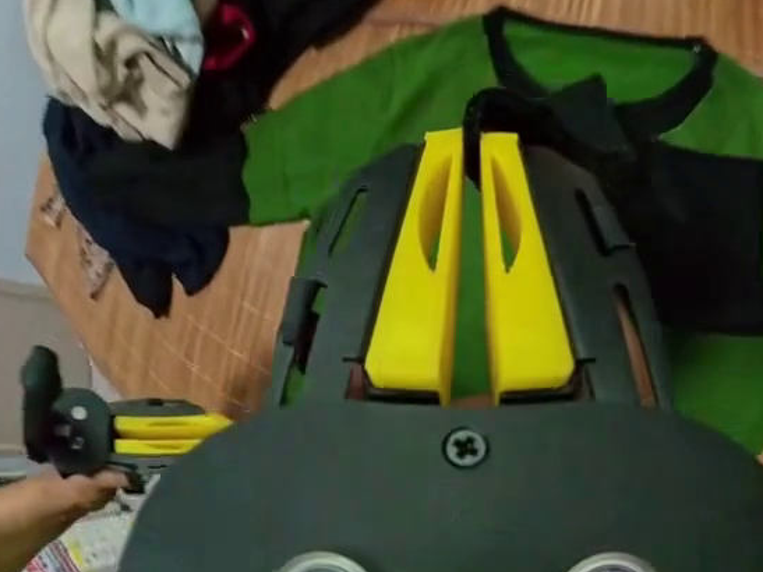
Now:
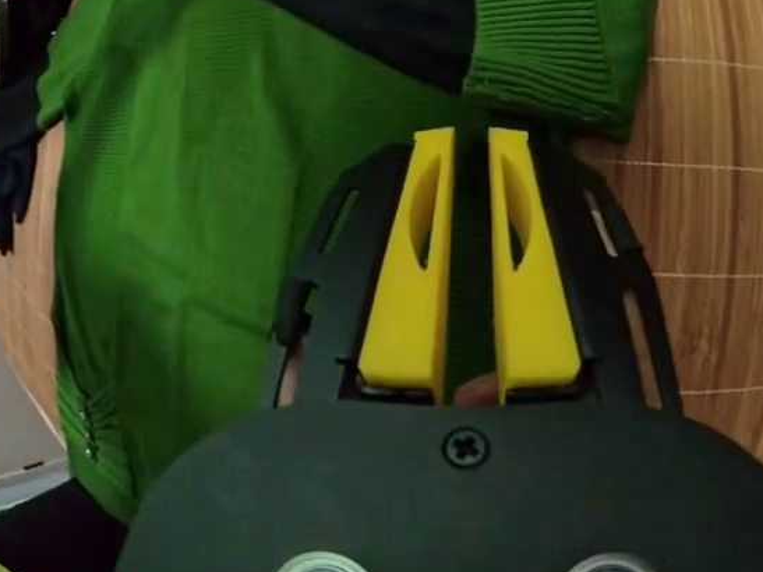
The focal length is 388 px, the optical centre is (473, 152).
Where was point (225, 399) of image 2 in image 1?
hidden
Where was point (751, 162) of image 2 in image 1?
out of view
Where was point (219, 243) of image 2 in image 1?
hidden
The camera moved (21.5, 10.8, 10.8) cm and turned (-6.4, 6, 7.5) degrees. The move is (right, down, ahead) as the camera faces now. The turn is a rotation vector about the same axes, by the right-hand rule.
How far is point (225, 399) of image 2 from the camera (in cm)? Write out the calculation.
Same point in image 1: hidden, so can't triangulate
Estimated depth: about 18.8 cm
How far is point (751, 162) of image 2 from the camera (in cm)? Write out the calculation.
Same point in image 1: out of view, so can't triangulate
Estimated depth: about 15.9 cm
